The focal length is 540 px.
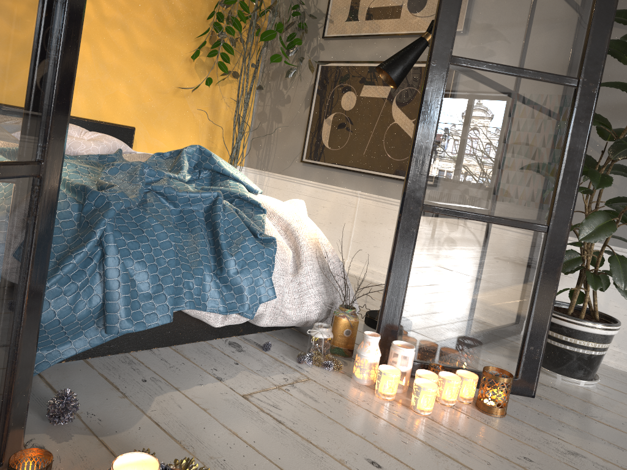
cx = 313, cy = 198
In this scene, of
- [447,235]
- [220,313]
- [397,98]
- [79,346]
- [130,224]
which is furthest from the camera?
[397,98]

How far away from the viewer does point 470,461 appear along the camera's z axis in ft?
5.05

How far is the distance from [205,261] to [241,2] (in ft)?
7.96

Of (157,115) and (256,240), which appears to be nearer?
(256,240)

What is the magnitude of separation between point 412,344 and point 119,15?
3.10m

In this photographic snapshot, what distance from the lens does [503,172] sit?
202 cm

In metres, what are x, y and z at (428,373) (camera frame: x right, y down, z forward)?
(0.41, 0.62, 1.93)

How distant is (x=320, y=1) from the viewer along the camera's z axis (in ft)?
14.3

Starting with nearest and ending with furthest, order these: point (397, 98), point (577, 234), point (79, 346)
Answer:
point (79, 346)
point (577, 234)
point (397, 98)

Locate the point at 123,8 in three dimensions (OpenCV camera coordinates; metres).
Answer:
(-1.34, -1.34, 3.82)

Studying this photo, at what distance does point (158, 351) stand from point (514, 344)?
4.35 feet

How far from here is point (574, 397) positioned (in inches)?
86.3

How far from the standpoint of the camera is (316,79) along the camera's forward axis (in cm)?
428

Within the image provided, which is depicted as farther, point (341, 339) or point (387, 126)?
point (387, 126)

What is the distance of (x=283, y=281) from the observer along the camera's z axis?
6.95 feet

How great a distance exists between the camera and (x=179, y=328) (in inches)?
78.3

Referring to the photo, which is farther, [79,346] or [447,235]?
[447,235]

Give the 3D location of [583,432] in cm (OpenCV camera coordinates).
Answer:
(93, 81, 187)

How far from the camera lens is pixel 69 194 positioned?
175 centimetres

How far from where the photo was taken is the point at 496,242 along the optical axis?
2044 mm

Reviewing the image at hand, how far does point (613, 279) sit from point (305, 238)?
1.27m

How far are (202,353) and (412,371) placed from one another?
79 centimetres

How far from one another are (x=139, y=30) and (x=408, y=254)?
287 cm
